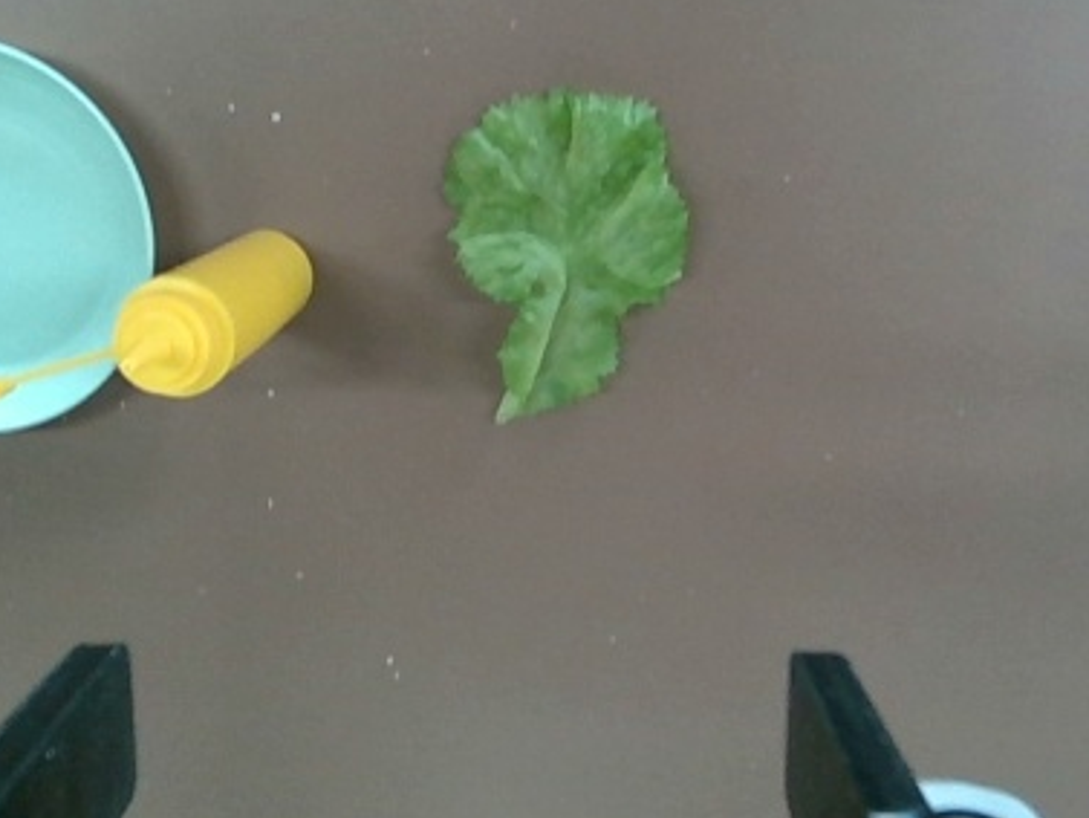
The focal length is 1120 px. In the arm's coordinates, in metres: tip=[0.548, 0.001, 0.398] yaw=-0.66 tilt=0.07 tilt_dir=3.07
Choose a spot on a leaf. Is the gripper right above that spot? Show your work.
Leaf: pixel (573, 221)
Where the gripper would land: (562, 269)
Offset right in the picture ≈ 0.006 m
Offset up in the picture ≈ 0.023 m
Picture right, in the arm's axes = (cos(yaw), sin(yaw)) = (cos(-0.66), sin(-0.66)) = (0.790, -0.613)
Picture up, in the arm's axes = (-sin(yaw), cos(yaw)) = (0.613, 0.790)
Move = offset right × picture right + offset up × picture up = 0.006 × (0.790, -0.613) + 0.023 × (0.613, 0.790) = (0.019, 0.014) m
New position = tip + move = (0.548, 0.001) + (0.019, 0.014) = (0.567, 0.015) m
Distance to move = √(0.019² + 0.014²) = 0.024 m
Lined up (within 0.02 m)? 0.024 ≥ 0.02, so no
